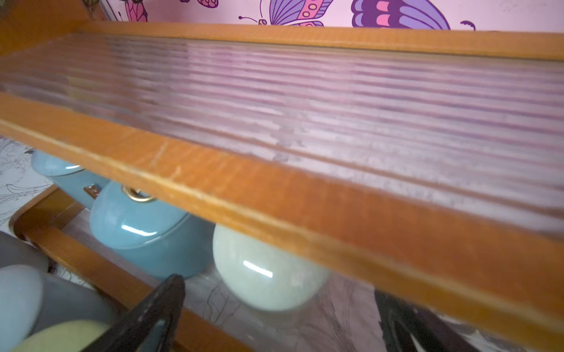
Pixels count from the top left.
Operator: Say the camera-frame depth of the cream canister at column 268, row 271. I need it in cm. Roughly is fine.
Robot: about 10 cm
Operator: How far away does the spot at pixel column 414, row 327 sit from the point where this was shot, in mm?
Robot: about 69 mm
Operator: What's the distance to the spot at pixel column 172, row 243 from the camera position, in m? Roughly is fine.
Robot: about 0.14 m
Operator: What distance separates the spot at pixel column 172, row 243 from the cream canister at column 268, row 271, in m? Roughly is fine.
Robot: about 0.08 m
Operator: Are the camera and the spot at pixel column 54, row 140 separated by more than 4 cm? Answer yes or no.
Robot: yes
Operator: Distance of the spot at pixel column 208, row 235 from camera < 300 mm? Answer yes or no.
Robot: yes
